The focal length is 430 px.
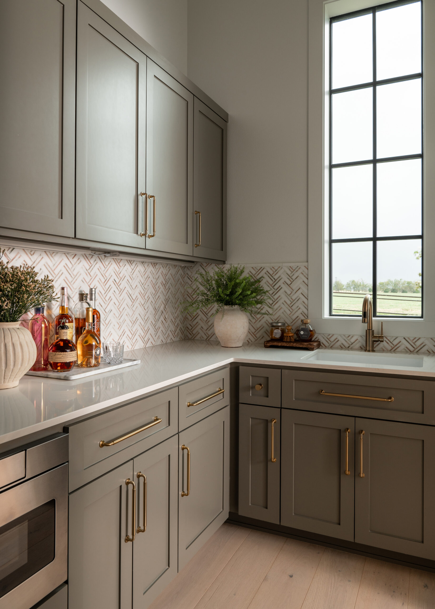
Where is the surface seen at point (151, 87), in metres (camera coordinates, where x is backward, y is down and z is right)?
(-1.98, -1.01, -0.30)

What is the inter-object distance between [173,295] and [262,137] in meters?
1.15

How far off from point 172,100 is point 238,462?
72.3 inches

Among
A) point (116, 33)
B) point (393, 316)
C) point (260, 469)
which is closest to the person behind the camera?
point (116, 33)

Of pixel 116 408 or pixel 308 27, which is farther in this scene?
pixel 308 27

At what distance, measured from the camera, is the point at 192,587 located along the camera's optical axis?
5.64 feet

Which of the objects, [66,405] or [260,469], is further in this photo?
[260,469]

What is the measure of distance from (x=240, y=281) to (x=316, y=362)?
0.70 m

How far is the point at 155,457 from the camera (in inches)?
59.2

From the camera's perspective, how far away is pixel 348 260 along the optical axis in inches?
103

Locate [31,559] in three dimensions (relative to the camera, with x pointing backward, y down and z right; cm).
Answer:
(-102, 61, -45)

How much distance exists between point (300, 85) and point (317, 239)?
3.12ft

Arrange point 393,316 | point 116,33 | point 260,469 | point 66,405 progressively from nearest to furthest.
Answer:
1. point 66,405
2. point 116,33
3. point 260,469
4. point 393,316

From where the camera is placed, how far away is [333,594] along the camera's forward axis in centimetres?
169

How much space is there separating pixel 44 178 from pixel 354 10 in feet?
7.41

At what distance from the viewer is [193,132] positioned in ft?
7.75

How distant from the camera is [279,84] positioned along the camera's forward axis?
105 inches

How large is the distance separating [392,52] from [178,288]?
6.25 ft

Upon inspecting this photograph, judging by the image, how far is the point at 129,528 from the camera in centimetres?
137

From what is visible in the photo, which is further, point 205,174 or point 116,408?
point 205,174

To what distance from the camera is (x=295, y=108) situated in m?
2.61

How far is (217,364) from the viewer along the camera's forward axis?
75.3 inches

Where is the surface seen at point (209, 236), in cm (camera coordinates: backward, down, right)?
(-255, -41, -5)
